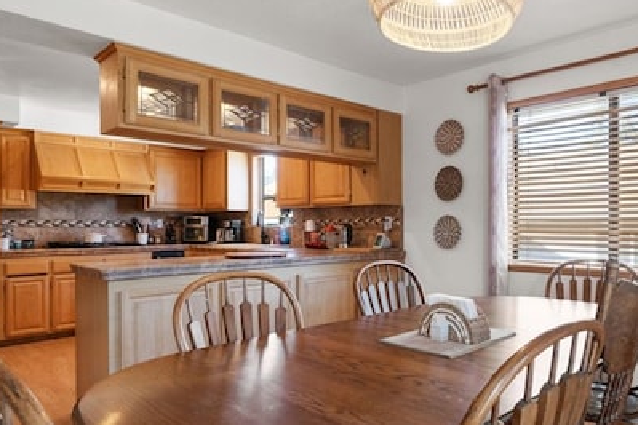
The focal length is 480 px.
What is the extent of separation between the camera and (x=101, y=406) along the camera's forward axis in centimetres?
112

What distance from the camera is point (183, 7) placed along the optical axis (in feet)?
9.86

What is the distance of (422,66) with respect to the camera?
3799 millimetres

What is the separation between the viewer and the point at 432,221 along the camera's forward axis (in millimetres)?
4026

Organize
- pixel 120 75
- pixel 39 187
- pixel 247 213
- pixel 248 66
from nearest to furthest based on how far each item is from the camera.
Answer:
pixel 120 75, pixel 248 66, pixel 39 187, pixel 247 213

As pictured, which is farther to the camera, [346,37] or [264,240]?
[264,240]

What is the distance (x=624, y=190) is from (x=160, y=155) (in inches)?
206

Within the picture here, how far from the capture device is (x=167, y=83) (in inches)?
122

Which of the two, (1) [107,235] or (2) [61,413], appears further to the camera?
(1) [107,235]

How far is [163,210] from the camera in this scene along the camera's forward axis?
6474mm

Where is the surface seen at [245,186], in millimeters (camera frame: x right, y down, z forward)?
(-892, -318, 6303)

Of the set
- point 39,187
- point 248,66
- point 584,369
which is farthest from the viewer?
point 39,187

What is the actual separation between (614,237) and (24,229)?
5.98m

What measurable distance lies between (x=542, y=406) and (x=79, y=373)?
3013 mm

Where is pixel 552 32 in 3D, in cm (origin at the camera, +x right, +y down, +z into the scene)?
(154, -118, 303)

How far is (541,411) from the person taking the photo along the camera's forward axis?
0.79m

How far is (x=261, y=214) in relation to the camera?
6.25 m

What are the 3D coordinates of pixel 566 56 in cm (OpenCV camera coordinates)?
(172, -108, 317)

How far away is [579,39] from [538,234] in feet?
4.46

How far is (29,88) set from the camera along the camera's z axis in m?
4.76

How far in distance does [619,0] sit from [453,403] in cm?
265

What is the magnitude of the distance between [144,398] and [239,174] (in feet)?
17.1
